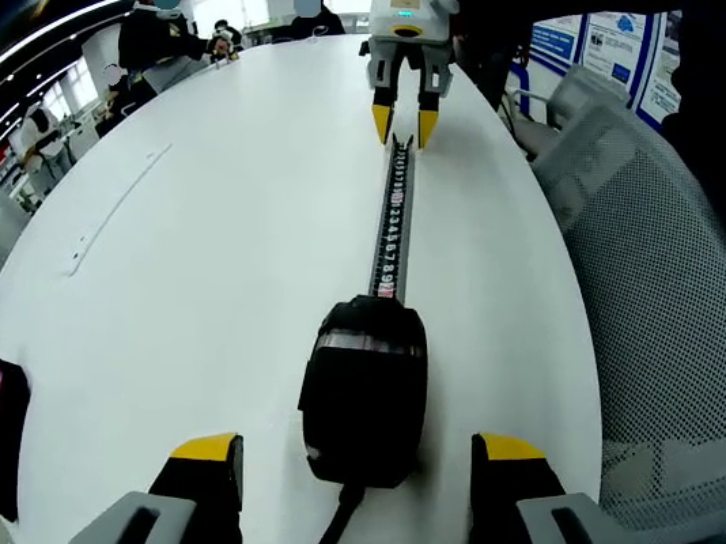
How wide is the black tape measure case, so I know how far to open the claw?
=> 0.040 meters
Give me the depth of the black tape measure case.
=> 0.089 meters
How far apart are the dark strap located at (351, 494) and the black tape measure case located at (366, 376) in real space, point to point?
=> 0.092 meters
